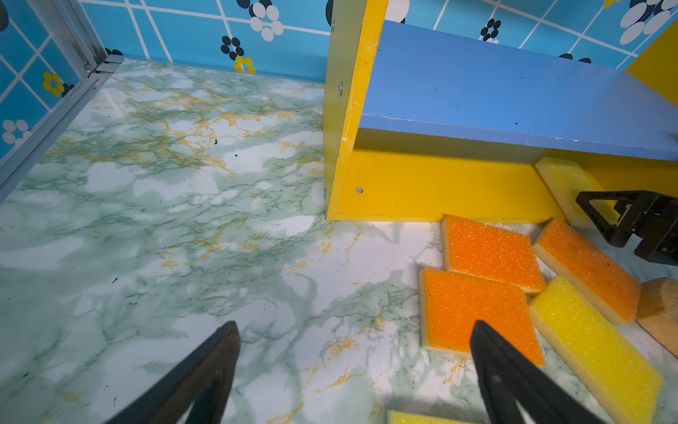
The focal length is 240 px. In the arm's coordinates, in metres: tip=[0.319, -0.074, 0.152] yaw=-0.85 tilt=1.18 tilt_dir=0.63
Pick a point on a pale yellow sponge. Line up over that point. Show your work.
Pale yellow sponge: pixel (622, 380)
Spot straight below the gripper: (315, 375)
Error right in the image ≈ 0.297 m
Error up in the image ≈ -0.001 m
Image right, in the arm's axes = (cos(yaw), sin(yaw)) = (cos(-0.85), sin(-0.85)) = (0.660, -0.751)
Image up, in the arm's axes = (-sin(yaw), cos(yaw)) = (0.751, 0.660)
Move = error right × image right + error up × image up = 0.297 × (0.660, -0.751) + (-0.001) × (0.751, 0.660) = (0.195, -0.224) m
Goal = tip + move = (0.319, -0.074) + (0.195, -0.224) = (0.514, -0.298) m
Length of the move = √(0.195² + (-0.224)²) = 0.297 m
Already lined up (within 0.02 m)? 0.297 ≥ 0.02, so no
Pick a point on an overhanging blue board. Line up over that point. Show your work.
Overhanging blue board: pixel (450, 86)
Spot straight below the gripper: (315, 375)
Error right in the image ≈ 0.101 m
Error up in the image ≈ 0.215 m
Image right, in the arm's axes = (cos(yaw), sin(yaw)) = (cos(-0.85), sin(-0.85)) = (0.660, -0.751)
Image up, in the arm's axes = (-sin(yaw), cos(yaw)) = (0.751, 0.660)
Move = error right × image right + error up × image up = 0.101 × (0.660, -0.751) + 0.215 × (0.751, 0.660) = (0.228, 0.066) m
Goal = tip + move = (0.319, -0.074) + (0.228, 0.066) = (0.547, -0.008) m
Length of the move = √(0.228² + 0.066²) = 0.237 m
Already lined up (within 0.02 m)? 0.237 ≥ 0.02, so no
